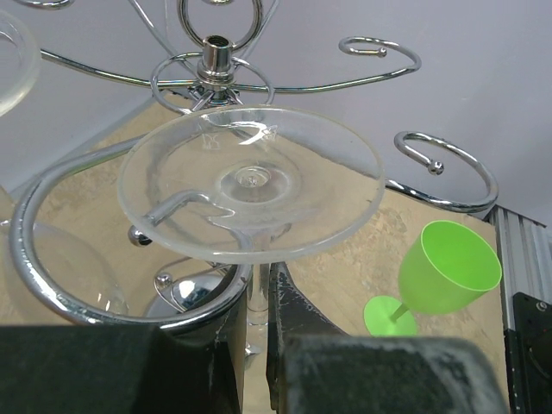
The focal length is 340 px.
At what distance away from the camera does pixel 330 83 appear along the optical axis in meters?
0.609

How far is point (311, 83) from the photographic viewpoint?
622 mm

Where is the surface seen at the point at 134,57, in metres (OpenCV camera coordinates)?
(-0.270, -0.283, 0.617)

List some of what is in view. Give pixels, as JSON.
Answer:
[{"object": "clear wine glass", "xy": [250, 181]}, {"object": "stem", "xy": [252, 289]}]

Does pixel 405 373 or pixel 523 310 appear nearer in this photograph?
pixel 405 373

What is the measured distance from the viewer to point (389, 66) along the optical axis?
55.0cm

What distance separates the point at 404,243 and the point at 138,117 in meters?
0.537

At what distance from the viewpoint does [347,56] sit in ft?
1.860

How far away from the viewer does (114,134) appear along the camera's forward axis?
59.6 cm

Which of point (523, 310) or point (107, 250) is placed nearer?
point (107, 250)

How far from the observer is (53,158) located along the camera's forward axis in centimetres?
53.0

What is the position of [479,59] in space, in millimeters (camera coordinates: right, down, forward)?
(297, -224, 493)

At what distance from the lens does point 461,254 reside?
368 millimetres

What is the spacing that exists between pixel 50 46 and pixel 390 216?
1.901ft

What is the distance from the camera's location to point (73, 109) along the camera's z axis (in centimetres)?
53.5

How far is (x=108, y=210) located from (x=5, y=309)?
0.554 ft

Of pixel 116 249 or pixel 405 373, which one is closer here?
pixel 405 373

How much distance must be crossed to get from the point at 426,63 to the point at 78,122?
1.886ft
